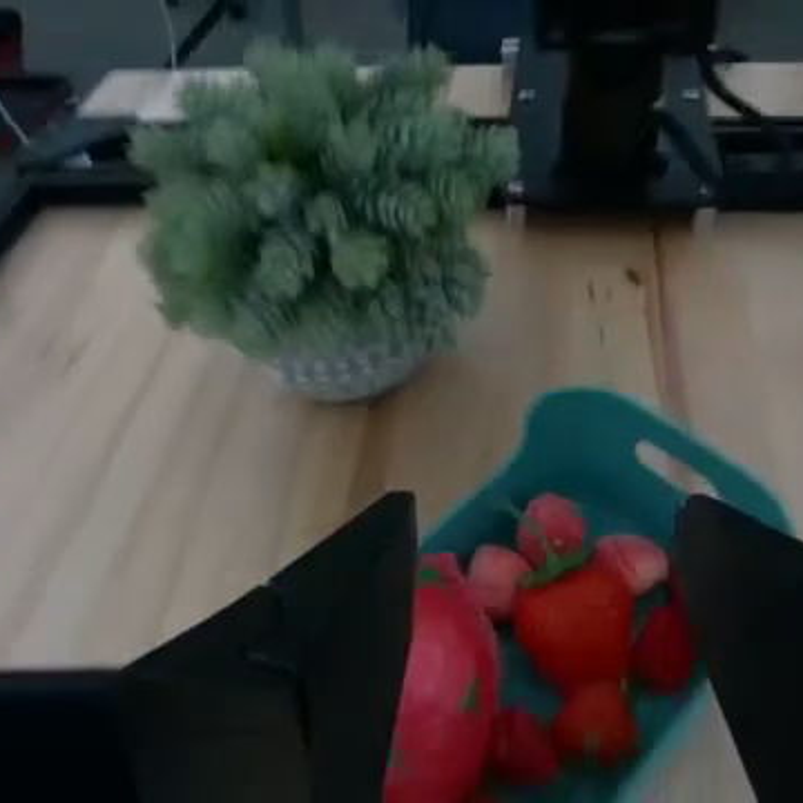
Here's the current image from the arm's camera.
> Is the bigger red fruit at x=447, y=697 left or right of the robot hand?
left
> Tool tip moves 10 centimeters along its heading. Still short of the bigger red fruit at x=447, y=697 afterwards?
no
> To aim straight at the bigger red fruit at x=447, y=697, how far up or down in the tool frame should the gripper travel in centimetres?
down: 9.4
